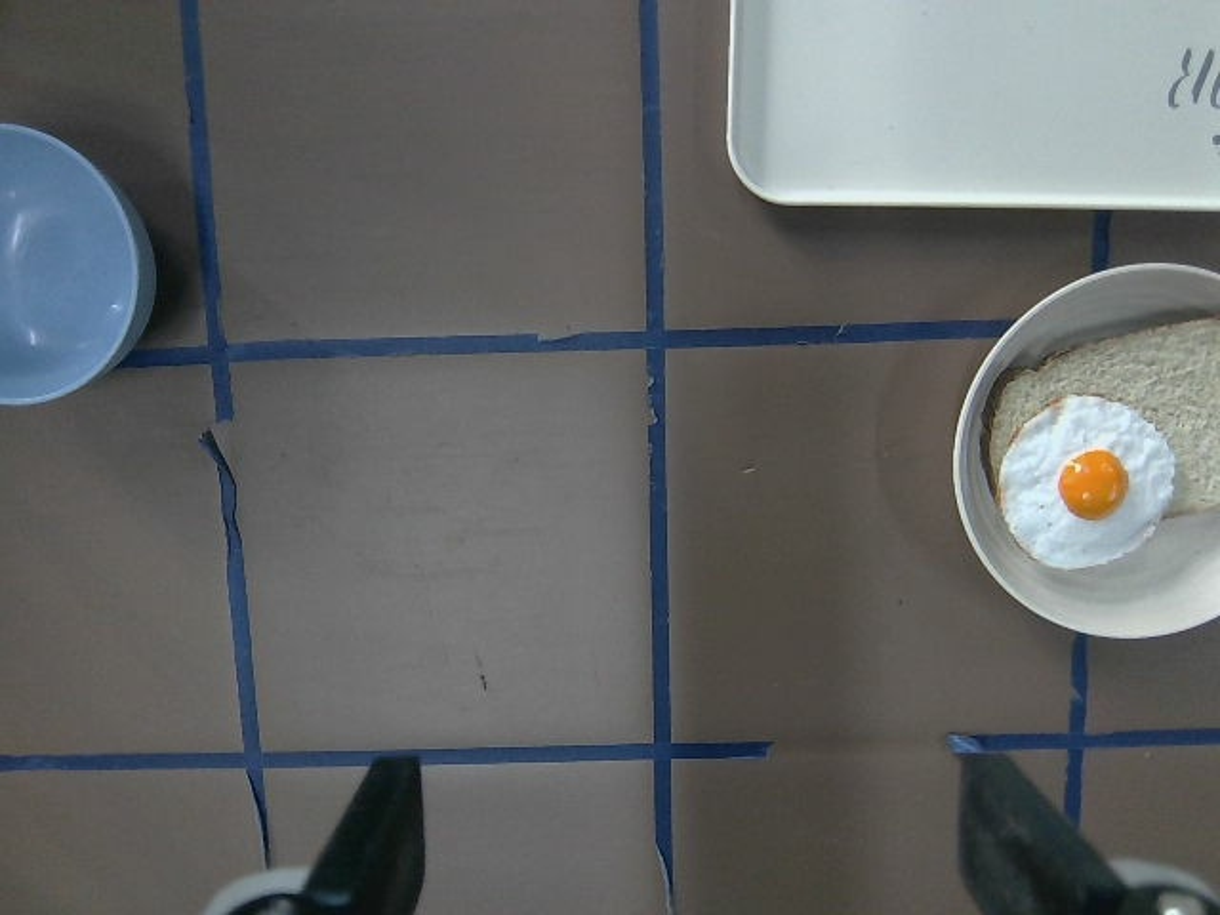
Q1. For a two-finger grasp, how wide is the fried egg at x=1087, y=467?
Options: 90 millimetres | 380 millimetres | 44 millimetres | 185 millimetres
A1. 90 millimetres

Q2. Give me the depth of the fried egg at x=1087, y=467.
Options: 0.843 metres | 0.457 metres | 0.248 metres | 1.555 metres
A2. 0.457 metres

